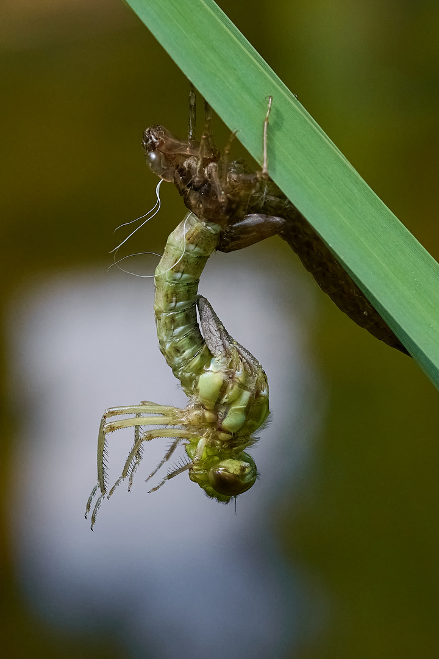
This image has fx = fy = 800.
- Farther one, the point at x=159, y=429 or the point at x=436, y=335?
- The point at x=159, y=429
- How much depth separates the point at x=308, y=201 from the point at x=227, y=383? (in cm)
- 3.4cm
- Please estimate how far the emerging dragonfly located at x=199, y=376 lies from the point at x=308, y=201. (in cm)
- 4.1cm
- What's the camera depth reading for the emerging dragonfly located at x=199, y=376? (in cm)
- 10.6cm
